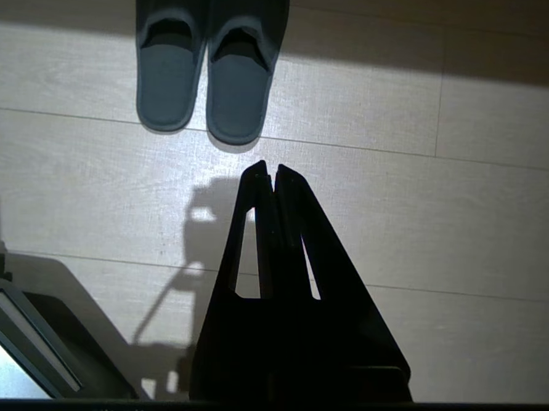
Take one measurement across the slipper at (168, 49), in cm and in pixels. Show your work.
Physical size ≈ 9.4 cm
Endpoints: (137, 49), (204, 49)
Size in the image = 204 − 137 = 67 px
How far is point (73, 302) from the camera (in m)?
0.553
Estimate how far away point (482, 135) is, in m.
0.583
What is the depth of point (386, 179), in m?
0.576
